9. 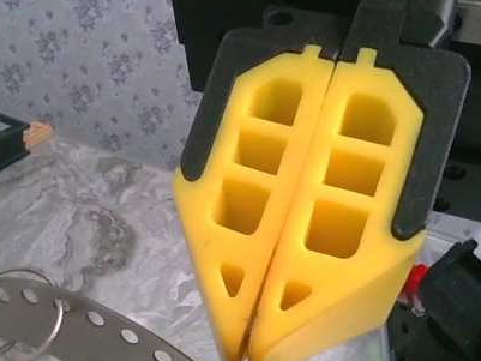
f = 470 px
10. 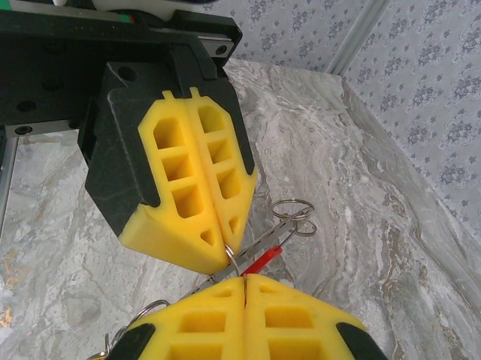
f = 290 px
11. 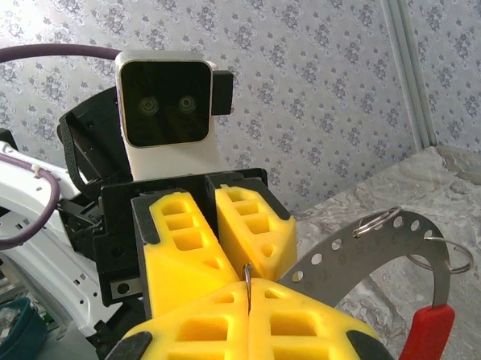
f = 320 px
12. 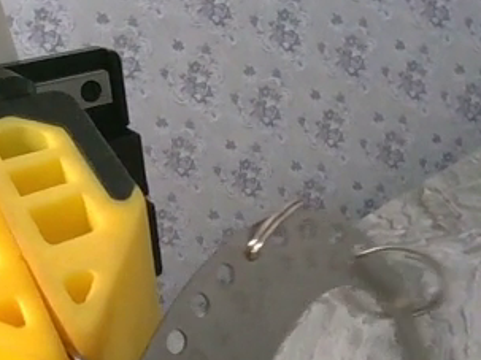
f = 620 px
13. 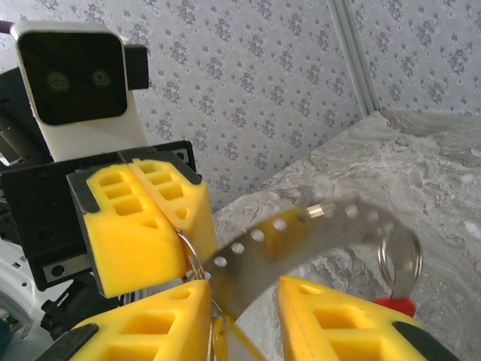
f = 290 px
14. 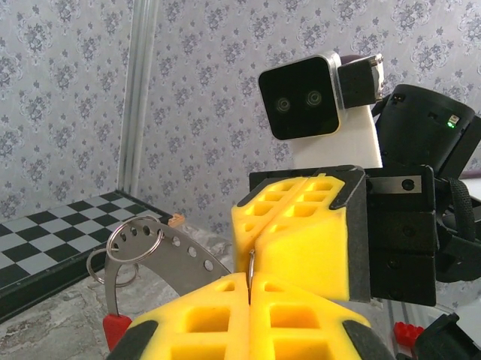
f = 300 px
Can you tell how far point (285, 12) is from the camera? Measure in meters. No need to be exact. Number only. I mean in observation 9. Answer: 0.11
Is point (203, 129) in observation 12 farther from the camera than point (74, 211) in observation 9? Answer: yep
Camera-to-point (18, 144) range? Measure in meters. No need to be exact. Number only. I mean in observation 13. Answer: 0.20
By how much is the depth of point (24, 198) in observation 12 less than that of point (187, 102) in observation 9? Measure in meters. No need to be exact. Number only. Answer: 0.61
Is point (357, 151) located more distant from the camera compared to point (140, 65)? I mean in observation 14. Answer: nope
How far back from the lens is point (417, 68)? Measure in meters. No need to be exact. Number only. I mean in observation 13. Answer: 0.66
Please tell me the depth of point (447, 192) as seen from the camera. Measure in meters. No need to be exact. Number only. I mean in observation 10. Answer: 0.61
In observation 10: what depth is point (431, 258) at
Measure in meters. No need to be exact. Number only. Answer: 0.47
